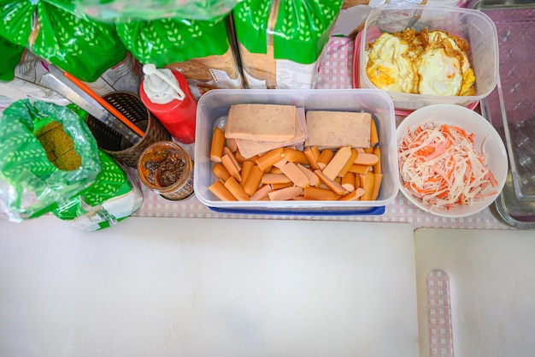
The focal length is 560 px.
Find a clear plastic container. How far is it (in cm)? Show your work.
Location: (308, 101)
Opposite edges: (195, 144), (395, 144)
Size in pixels = 395 - 195 = 200 px
Real size ~ 28.0 cm
Depth = focal length * real size / size in pixels = 560 * 28.0 / 200 = 78.4 cm
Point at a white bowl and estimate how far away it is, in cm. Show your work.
Location: (480, 143)
Opposite edges: (438, 104), (485, 208)
Size in pixels = sqrt((485 - 438)**2 + (208 - 104)**2) = 114 px
Real size ~ 16.0 cm
Depth = focal length * real size / size in pixels = 560 * 16.0 / 114 = 78.6 cm
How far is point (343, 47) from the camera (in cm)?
85.2
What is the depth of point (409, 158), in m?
0.78
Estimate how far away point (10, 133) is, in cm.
60.5
